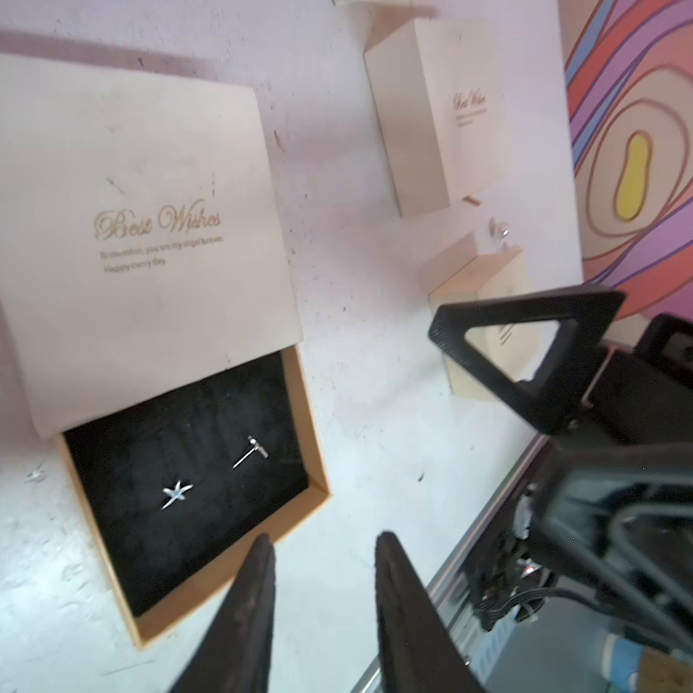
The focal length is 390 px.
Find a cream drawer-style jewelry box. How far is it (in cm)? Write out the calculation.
Location: (115, 171)
Opposite edges: (15, 352), (287, 267)
Size in pixels = √((287 - 15)² + (352 - 267)²) = 285 px
True size ≈ 9.0 cm
Distance = focal length · true size / size in pixels = 390 · 9.0 / 285 = 12.3 cm
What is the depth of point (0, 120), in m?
0.096
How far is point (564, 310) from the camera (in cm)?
16.0
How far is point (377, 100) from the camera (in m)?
0.232
